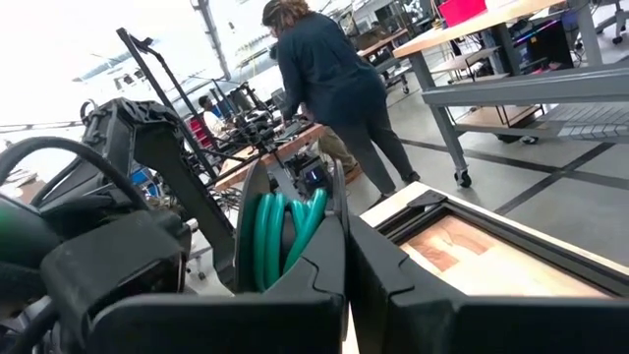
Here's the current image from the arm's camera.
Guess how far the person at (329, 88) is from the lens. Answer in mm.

1885

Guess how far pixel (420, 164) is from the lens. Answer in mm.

2828

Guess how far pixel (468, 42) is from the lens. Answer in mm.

2265

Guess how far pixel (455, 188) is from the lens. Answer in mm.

2211

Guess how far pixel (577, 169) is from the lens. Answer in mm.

1753

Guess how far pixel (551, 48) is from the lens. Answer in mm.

2468

